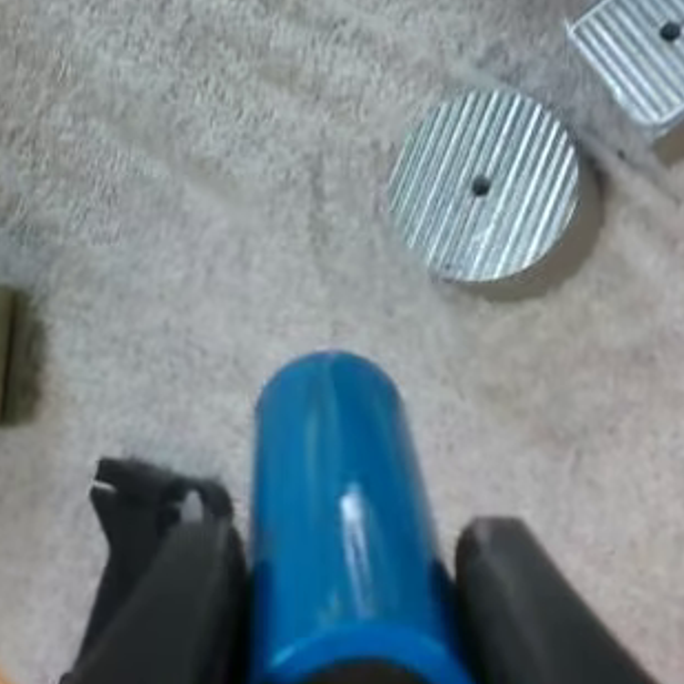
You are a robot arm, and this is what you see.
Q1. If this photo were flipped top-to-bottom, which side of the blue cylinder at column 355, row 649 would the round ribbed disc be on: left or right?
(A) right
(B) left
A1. (A) right

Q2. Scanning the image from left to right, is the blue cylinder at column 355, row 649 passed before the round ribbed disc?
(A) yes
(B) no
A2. (A) yes

